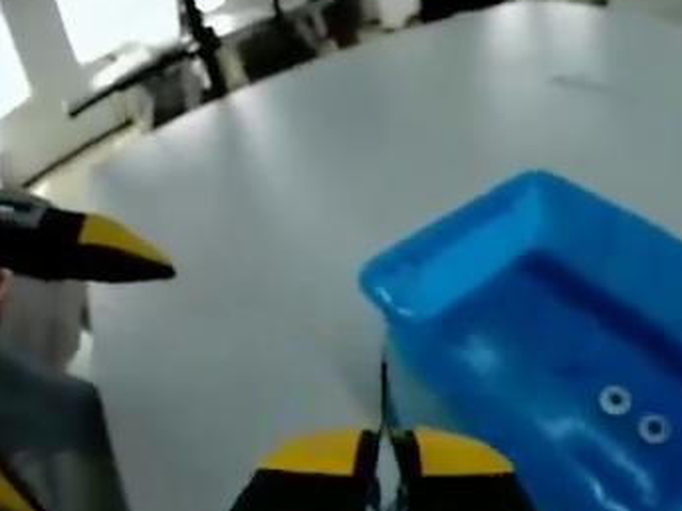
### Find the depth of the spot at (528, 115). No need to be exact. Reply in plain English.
From the viewpoint of this photo, the spot at (528, 115) is 15 in away.

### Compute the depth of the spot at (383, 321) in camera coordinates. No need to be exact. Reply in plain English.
As far as I can tell, the spot at (383, 321) is 9 in from the camera.

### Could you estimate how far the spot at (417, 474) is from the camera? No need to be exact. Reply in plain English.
Relative to the camera, the spot at (417, 474) sits at a depth of 3 in.

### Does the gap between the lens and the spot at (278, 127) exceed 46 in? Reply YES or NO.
NO

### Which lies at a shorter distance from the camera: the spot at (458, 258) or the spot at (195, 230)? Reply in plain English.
Of the spot at (458, 258) and the spot at (195, 230), the shallower in depth is the spot at (458, 258).

